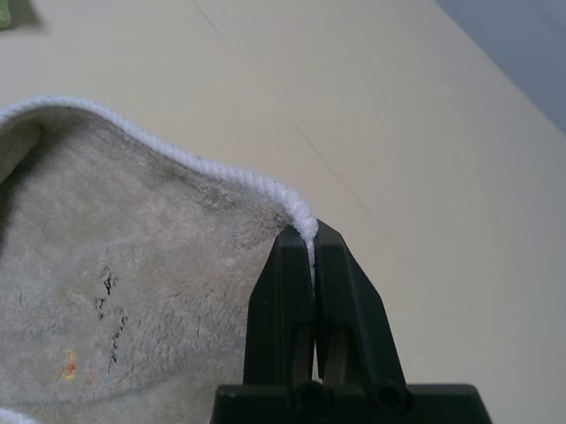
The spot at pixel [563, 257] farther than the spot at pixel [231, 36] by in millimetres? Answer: 90 millimeters
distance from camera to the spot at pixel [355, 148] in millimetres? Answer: 405 millimeters
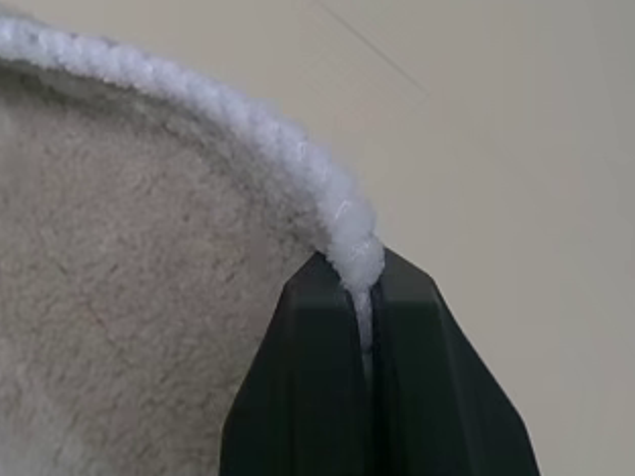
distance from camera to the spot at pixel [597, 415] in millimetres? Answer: 342 millimeters
